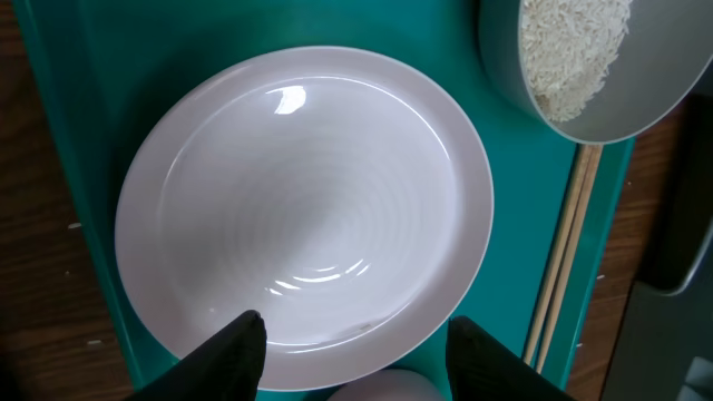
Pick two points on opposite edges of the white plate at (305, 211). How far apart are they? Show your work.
Real span ≈ 18.1 cm
Opposite edges: (138, 152), (472, 278)
Span in pixels = √((472 − 138)² + (278 − 152)²) = 357 px
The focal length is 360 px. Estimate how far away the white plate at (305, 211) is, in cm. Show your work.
Distance = focal length × real span ÷ span in pixels = 360 × 18.1 ÷ 357 = 18.3 cm
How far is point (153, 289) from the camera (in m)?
0.170
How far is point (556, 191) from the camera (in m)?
0.237
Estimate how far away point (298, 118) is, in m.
0.169
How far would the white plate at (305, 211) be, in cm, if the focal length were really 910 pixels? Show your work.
Distance = focal length × real span ÷ span in pixels = 910 × 18.1 ÷ 357 = 46.1 cm
